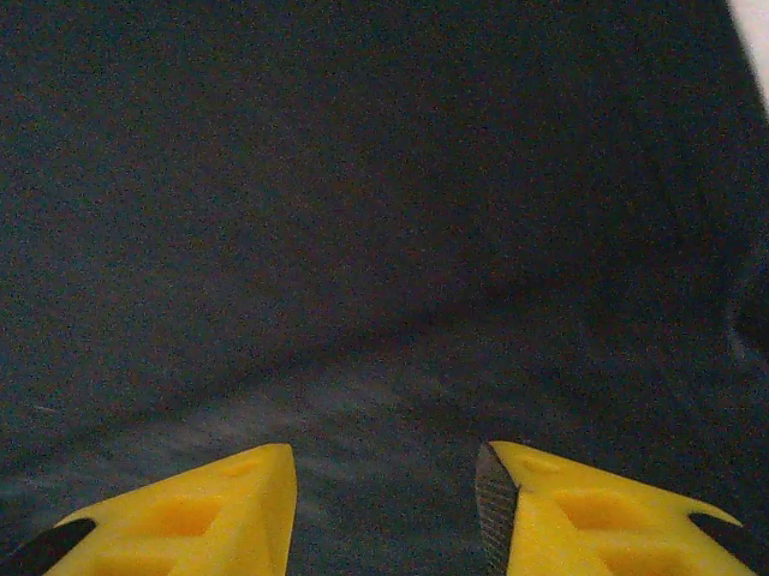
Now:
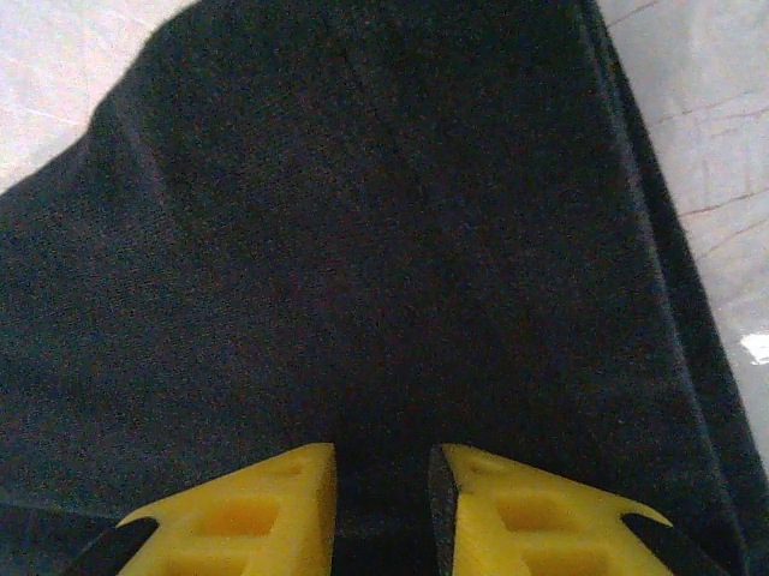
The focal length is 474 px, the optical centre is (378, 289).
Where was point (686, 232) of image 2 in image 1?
out of view
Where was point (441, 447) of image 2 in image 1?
on the gripper
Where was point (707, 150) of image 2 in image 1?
out of view
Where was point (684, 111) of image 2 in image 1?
out of view
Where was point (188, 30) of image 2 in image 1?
out of view
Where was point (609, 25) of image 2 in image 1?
out of view
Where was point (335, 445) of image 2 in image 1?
on the gripper
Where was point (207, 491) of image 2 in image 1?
on the gripper
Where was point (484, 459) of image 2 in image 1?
on the gripper
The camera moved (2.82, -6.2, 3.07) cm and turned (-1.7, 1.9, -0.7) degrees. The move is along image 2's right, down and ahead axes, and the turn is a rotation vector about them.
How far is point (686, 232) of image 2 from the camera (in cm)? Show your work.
In image 1: out of view, so can't triangulate
Estimated depth ≈ 6.6 cm
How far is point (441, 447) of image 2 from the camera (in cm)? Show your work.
In image 1: it moves with the camera, so can't triangulate
Estimated depth ≈ 8.6 cm
